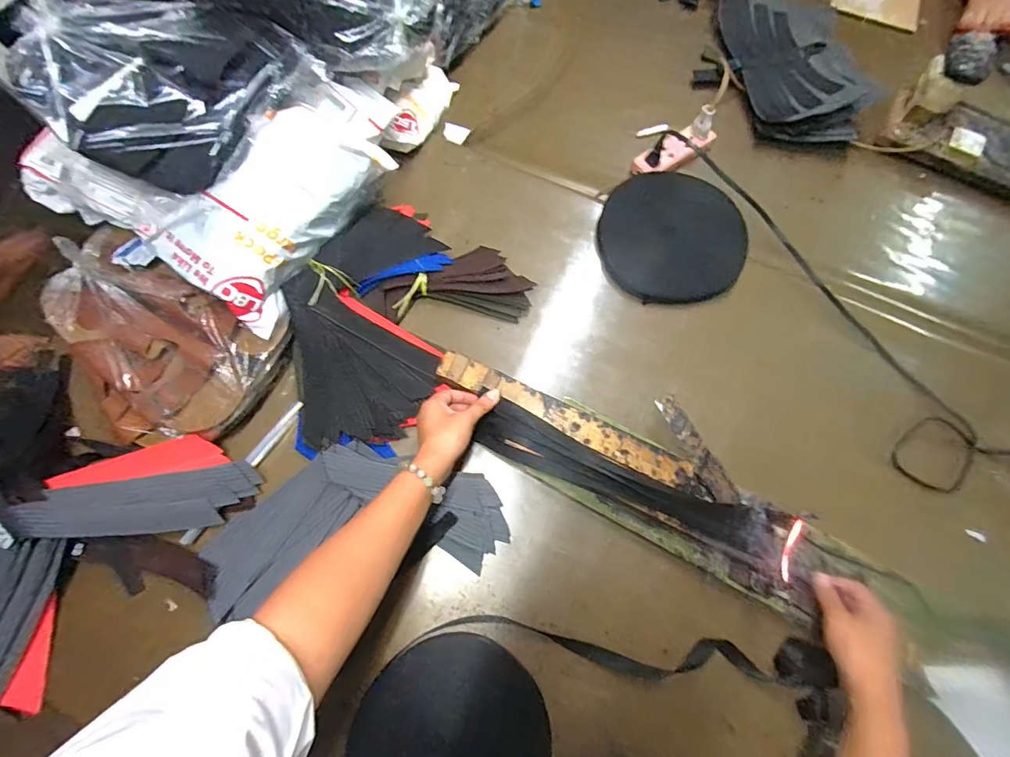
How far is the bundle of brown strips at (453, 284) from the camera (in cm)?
60.4
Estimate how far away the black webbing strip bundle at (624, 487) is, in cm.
51.3
